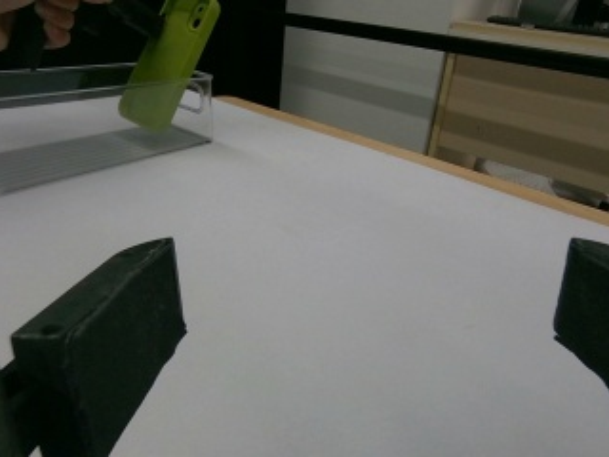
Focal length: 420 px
Next: the spot at pixel (402, 109) or the spot at pixel (233, 147), which is closer to the camera?
Answer: spot at pixel (233, 147)
is the spot at pixel (160, 90) nearer to camera compared to the spot at pixel (255, 141)
Answer: yes
I want to know how far the spot at pixel (158, 134) is from the camera. I need it in cm.
Answer: 43.1
